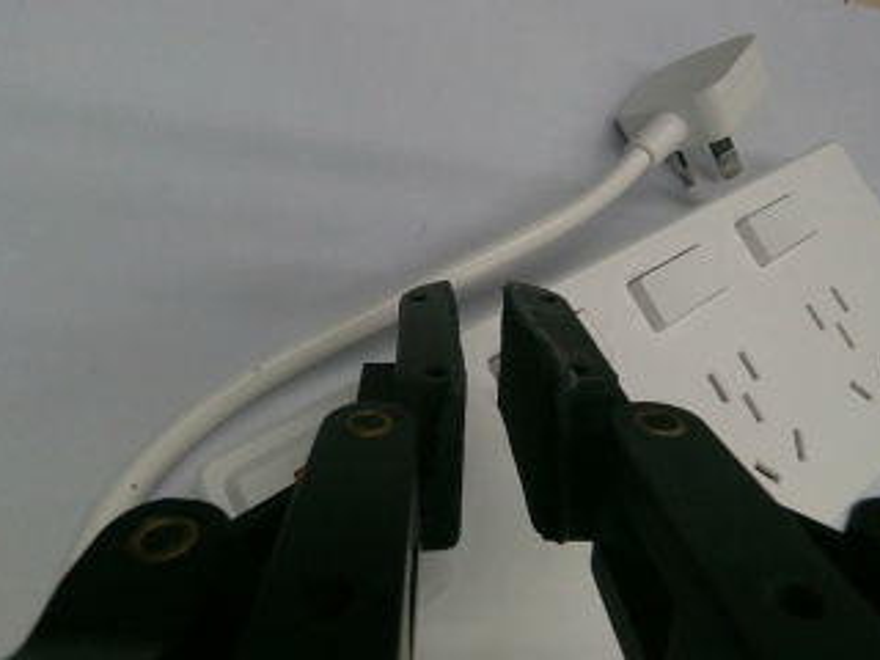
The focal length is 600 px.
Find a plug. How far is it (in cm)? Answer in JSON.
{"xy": [705, 89], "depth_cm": 16.3}
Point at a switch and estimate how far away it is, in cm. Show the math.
Position in the image: (683, 281)
Edge pixels: (665, 261), (693, 308)
Span in pixels = sqrt((693 - 665)^2 + (308 - 261)^2) = 55 px
Real span: about 1.4 cm
Depth = focal length * real span / span in pixels = 600 * 1.4 / 55 = 15.3 cm
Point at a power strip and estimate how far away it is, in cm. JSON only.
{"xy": [765, 317], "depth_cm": 15.7}
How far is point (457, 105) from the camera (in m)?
0.177
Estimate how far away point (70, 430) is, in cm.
12.3
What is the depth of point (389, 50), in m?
0.175
